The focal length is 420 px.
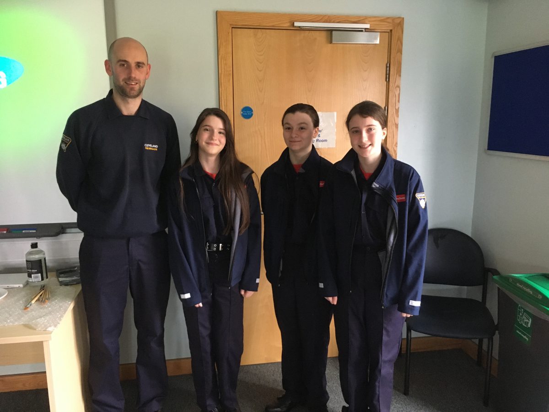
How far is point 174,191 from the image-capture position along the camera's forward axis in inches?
74.6

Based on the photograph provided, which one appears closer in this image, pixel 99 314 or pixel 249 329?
pixel 99 314

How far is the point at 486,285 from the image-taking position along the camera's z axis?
2.52m

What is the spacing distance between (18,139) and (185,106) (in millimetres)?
847

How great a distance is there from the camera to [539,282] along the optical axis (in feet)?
6.18

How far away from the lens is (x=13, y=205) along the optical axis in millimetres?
2139

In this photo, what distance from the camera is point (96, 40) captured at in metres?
2.10

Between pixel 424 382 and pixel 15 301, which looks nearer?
pixel 15 301

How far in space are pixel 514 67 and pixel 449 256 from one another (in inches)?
44.3

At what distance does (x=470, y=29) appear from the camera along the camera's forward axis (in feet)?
8.20

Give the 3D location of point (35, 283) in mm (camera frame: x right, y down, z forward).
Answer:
(-1167, 377, 2043)

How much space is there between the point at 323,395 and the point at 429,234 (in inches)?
46.8

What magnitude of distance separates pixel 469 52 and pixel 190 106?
1.70 metres

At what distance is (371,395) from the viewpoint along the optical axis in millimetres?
1879

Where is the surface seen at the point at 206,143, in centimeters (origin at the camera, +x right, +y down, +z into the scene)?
(-30, -28, 185)

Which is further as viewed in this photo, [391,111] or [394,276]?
[391,111]

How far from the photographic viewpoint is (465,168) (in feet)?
8.70

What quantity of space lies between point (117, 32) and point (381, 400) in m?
2.21

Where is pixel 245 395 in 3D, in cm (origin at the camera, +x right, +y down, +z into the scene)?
(-16, 105, 232)

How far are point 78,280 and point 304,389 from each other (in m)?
1.27

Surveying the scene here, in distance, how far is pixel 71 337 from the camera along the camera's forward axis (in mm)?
1904
